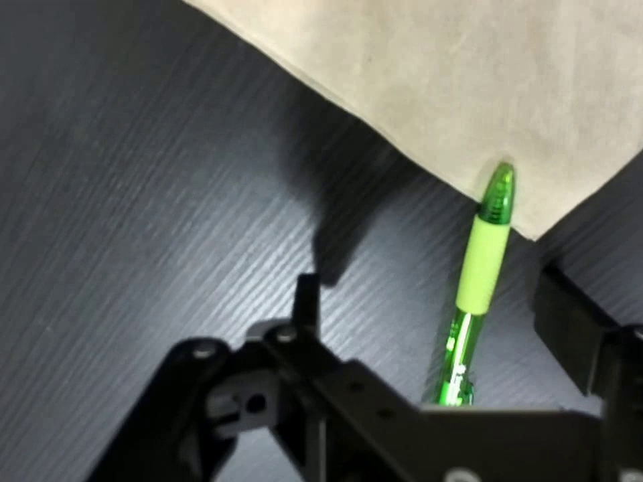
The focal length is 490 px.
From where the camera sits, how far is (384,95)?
0.146m

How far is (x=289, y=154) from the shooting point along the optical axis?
159 mm

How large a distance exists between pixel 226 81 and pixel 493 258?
10.0cm

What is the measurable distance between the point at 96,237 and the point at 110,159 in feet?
0.107

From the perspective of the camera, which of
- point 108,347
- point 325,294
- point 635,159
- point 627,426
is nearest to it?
point 627,426

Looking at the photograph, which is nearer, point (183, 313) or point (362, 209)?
point (362, 209)

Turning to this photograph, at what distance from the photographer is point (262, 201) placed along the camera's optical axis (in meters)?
0.168

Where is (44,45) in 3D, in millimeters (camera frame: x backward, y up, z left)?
(-156, 61, 86)

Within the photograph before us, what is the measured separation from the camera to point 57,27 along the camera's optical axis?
0.153m

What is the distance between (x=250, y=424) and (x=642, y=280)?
13.3 cm

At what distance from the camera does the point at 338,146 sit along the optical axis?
155mm

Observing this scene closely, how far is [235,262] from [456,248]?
0.257ft

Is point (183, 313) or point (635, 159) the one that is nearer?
point (635, 159)

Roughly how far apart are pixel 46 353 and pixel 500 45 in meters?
0.212

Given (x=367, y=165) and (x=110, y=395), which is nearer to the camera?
(x=367, y=165)

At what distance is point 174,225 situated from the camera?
0.177 metres

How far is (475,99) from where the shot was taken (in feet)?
0.467

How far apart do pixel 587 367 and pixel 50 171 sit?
181mm

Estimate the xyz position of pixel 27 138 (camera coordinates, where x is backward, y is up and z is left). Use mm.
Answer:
(-171, 35, 100)

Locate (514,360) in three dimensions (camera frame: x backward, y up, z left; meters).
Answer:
(-0.181, -0.045, -0.072)

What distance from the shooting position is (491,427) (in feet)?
0.296

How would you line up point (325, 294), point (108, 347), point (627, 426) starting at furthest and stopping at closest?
point (108, 347)
point (325, 294)
point (627, 426)

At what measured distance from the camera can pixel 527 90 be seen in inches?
5.48
